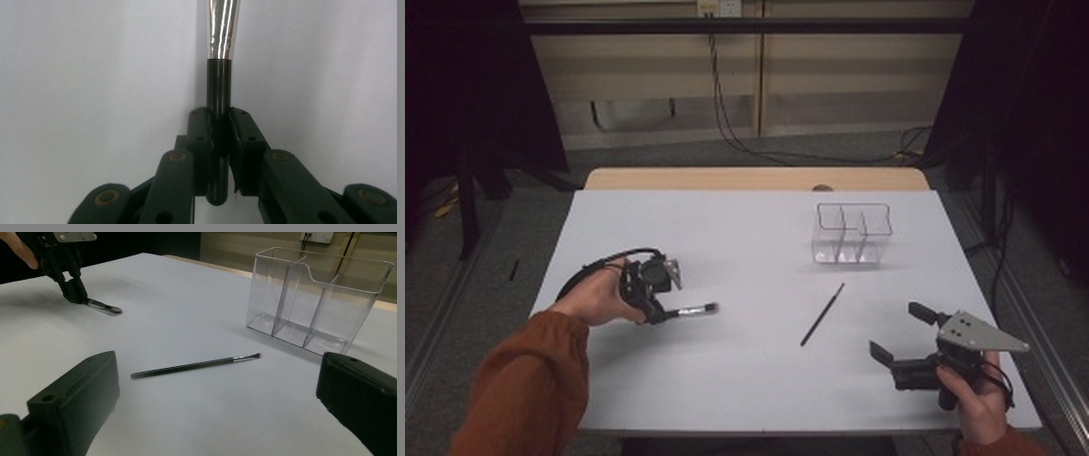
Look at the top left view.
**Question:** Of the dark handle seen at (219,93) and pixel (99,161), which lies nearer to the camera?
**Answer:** dark handle seen at (219,93)

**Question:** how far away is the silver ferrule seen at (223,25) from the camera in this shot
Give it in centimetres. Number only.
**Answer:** 8.7

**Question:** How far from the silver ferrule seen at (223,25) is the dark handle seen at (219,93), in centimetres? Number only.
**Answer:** 2.9

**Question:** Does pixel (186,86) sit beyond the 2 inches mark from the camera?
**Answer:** yes

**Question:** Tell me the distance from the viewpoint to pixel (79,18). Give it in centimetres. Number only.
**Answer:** 9.8

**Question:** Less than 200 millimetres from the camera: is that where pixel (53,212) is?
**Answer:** yes

